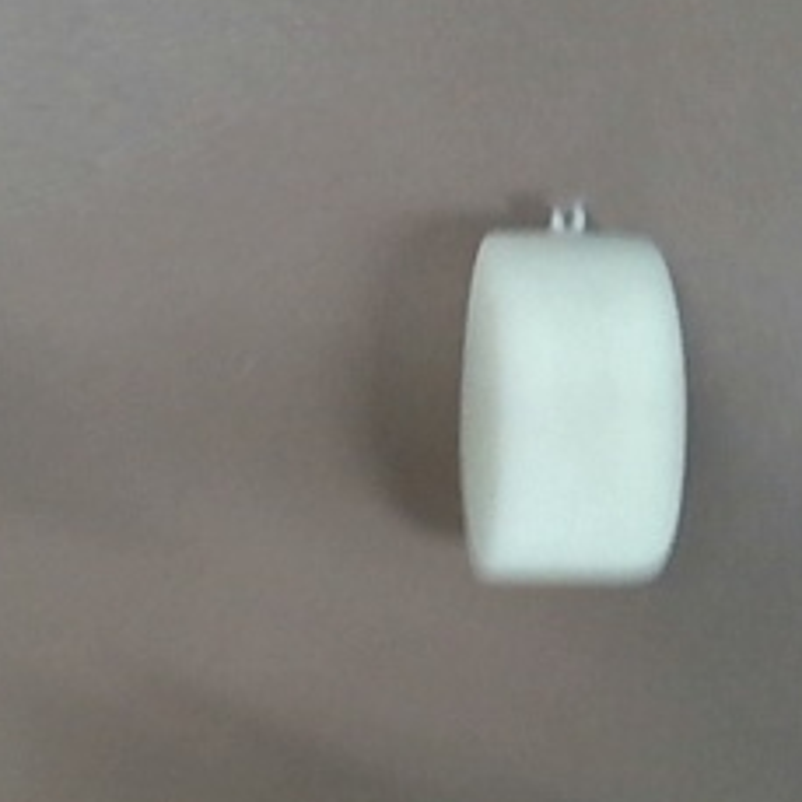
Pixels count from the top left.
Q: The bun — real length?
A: Approx. 7.2 centimetres
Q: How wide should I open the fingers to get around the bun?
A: Approx. 4.0 centimetres
